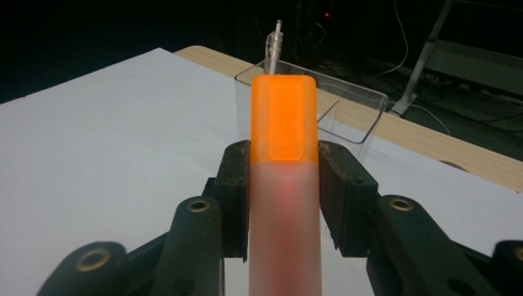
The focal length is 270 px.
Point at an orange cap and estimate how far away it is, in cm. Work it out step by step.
Position in the image: (284, 130)
Endpoints: (252, 119), (316, 119)
Size in pixels = 316 - 252 = 64 px
Actual size ≈ 2.3 cm
Depth = focal length × actual size / size in pixels = 270 × 2.3 / 64 = 9.7 cm
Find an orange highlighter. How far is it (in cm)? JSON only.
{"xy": [284, 227], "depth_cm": 8.4}
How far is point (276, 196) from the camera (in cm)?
8.6
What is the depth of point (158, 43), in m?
1.173
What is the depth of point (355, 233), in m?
0.074
